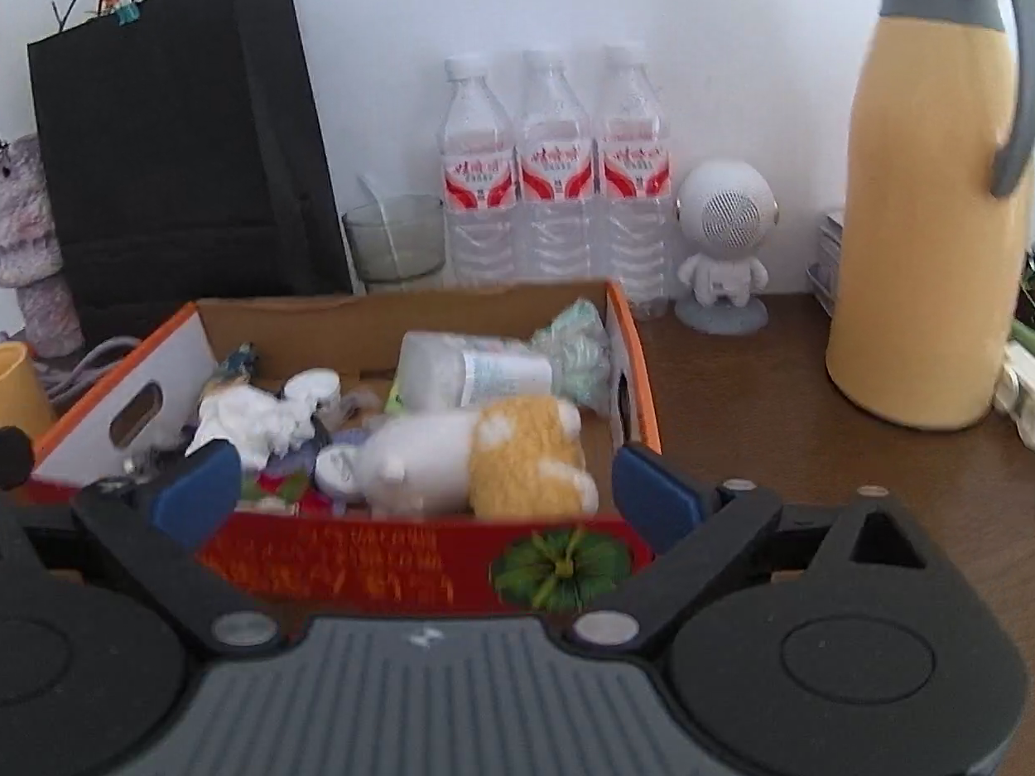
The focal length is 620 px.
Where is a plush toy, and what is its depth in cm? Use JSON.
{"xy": [525, 465], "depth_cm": 27.2}
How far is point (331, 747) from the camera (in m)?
0.040
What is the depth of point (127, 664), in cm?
4.6
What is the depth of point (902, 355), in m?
0.297
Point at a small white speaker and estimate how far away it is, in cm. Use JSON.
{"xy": [727, 204], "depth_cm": 42.4}
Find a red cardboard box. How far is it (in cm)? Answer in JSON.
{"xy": [350, 562], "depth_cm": 24.5}
